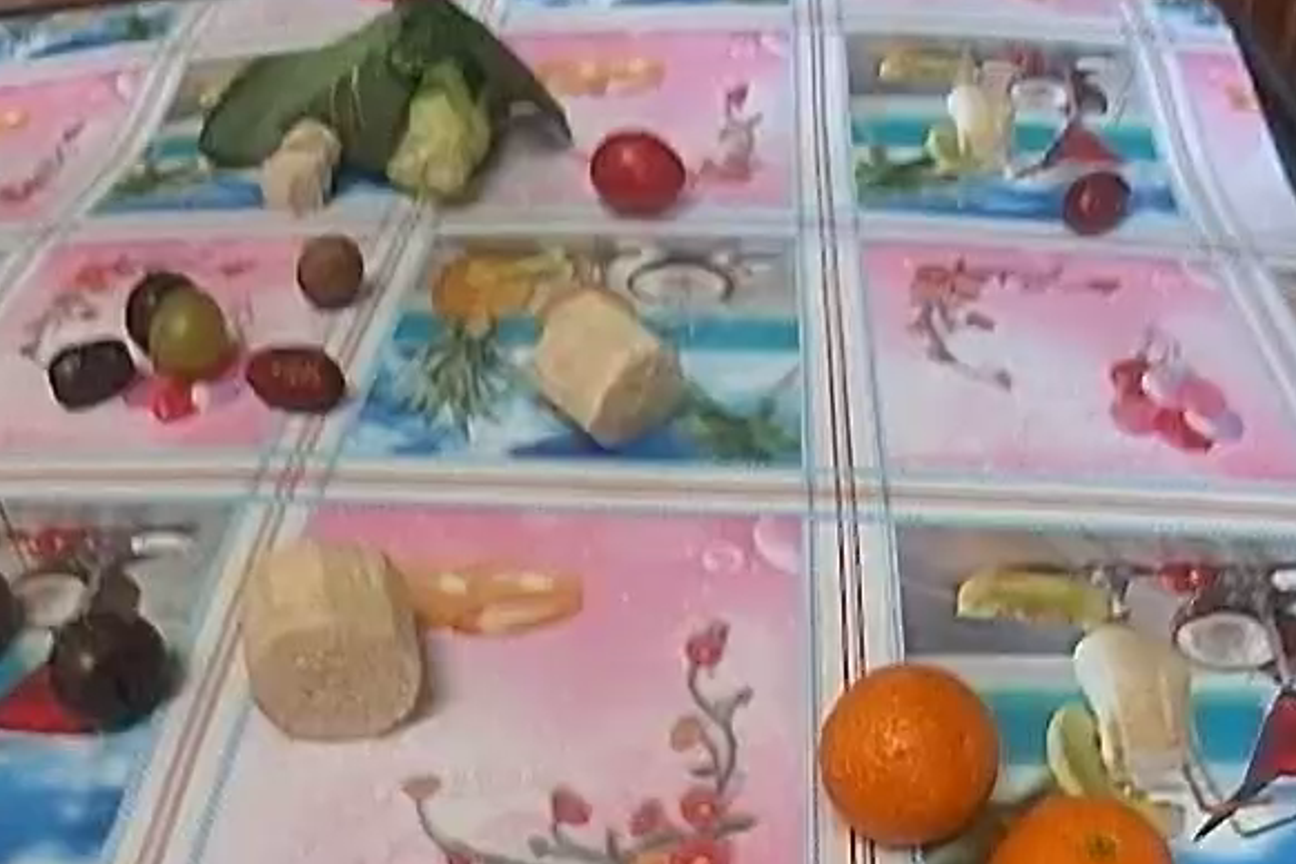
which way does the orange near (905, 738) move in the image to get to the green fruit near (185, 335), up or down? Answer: up
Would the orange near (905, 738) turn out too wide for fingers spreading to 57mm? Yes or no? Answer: no
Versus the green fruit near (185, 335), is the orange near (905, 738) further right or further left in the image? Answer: right
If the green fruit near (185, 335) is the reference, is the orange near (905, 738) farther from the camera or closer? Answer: closer
